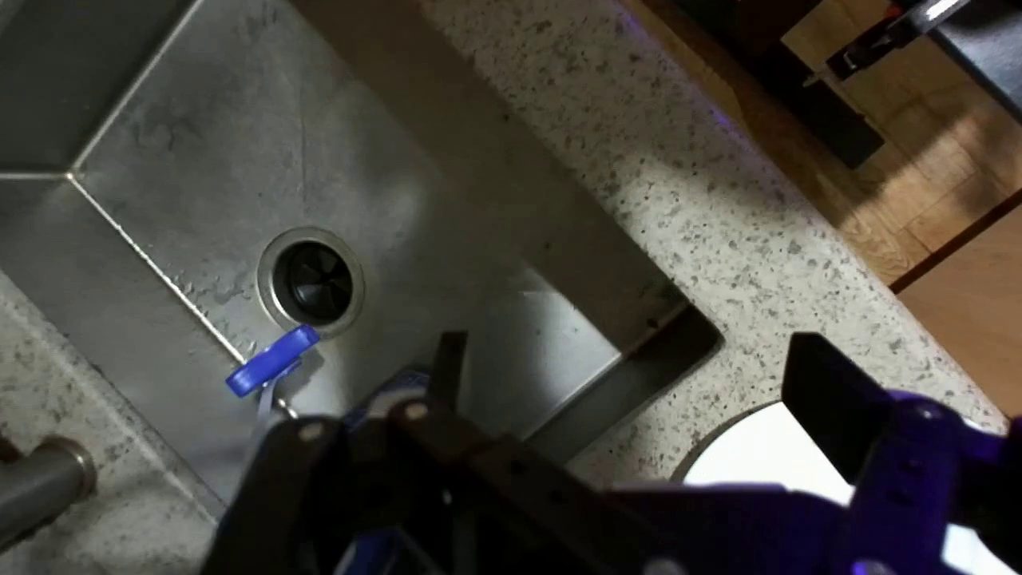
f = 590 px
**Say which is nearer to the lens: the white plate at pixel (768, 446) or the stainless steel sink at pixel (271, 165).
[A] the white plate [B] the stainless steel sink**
[A]

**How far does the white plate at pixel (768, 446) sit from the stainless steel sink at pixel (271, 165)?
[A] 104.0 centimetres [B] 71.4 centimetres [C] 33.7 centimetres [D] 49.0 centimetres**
[D]

